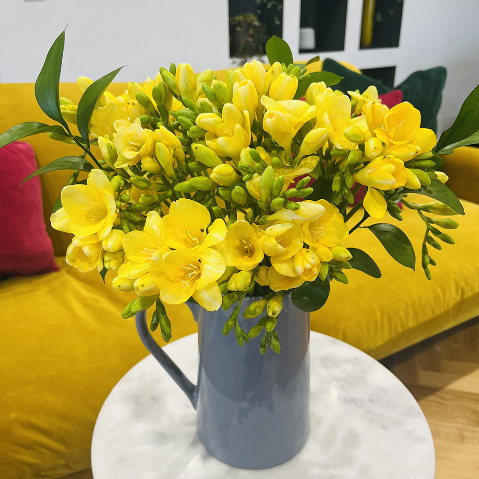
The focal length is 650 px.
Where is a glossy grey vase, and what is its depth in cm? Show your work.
Pixel: (246, 388)
Edge pixels: (195, 305), (284, 461)
Size in the image = √((284 − 195)² + (461 − 305)²) = 180 px
Real size ≈ 21.9 cm
Depth = focal length × real size ÷ size in the image = 650 × 21.9 ÷ 180 = 79.1 cm
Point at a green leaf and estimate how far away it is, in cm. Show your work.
Pixel: (51, 82)
Edge pixels: (49, 116), (63, 30)
Size in the image = √((63 − 49)² + (116 − 30)²) = 87 px
Real size ≈ 8.9 cm
Depth = focal length × real size ÷ size in the image = 650 × 8.9 ÷ 87 = 66.5 cm
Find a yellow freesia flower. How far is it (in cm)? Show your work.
Pixel: (191, 278)
Edge pixels: (153, 276), (219, 278)
Size in the image = √((219 − 153)² + (278 − 276)²) = 66 px
Real size ≈ 6.1 cm
Depth = focal length × real size ÷ size in the image = 650 × 6.1 ÷ 66 = 60.1 cm
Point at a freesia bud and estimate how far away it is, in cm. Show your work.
Pixel: (245, 97)
Edge pixels: (241, 81), (252, 122)
Size in the image = √((252 − 241)² + (122 − 81)²) = 42 px
Real size ≈ 4.1 cm
Depth = focal length × real size ÷ size in the image = 650 × 4.1 ÷ 42 = 63.5 cm
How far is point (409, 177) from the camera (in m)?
0.62
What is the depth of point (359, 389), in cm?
96.4
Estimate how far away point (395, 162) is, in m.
0.62
